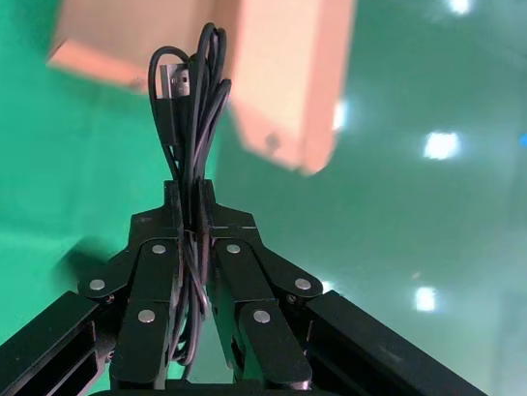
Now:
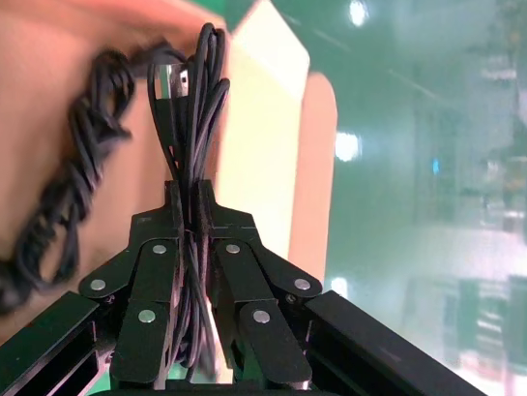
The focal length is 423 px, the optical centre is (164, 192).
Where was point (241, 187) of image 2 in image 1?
[270, 17]
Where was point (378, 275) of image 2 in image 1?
[399, 134]
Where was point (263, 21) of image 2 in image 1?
out of view
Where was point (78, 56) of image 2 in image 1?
out of view
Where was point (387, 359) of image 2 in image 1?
on the gripper
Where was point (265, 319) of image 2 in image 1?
on the gripper
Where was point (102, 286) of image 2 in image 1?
on the gripper
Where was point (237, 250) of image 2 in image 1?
on the gripper
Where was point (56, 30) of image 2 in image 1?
out of view
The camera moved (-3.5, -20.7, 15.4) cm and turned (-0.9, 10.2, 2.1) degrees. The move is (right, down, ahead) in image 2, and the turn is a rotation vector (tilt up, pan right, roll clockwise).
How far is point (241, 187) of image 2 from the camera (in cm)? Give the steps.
Same point in image 1: (270, 17)
Lens distortion: small
Without the rotation = (270, 17) rotated by (0.9, -10.2, -2.1) degrees = (187, 12)
Disparity in y = 12 − 187 = -175 px
Pixels from centre = 12 − 192 = -180 px
Depth = (focal length × move down − pixels from centre × move ahead) / disparity = (423 × (-20.7) − (-180) × 15.4) / (-175) = (-8756.1 − (-2772)) / (-175) = -5984.1 / (-175) = 34.2 cm
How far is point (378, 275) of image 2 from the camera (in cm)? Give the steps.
Same point in image 1: (399, 134)
Lens distortion: small
Without the rotation = (399, 134) rotated by (0.9, -10.2, -2.1) degrees = (307, 125)
Disparity in y = 125 − 275 = -150 px
Pixels from centre = 125 − 192 = -67 px
Depth = (focal length × move down − pixels from centre × move ahead) / disparity = (423 × (-20.7) − (-67) × 15.4) / (-150) = (-8756.1 − (-1031.8)) / (-150) = -7724.3 / (-150) = 51.5 cm
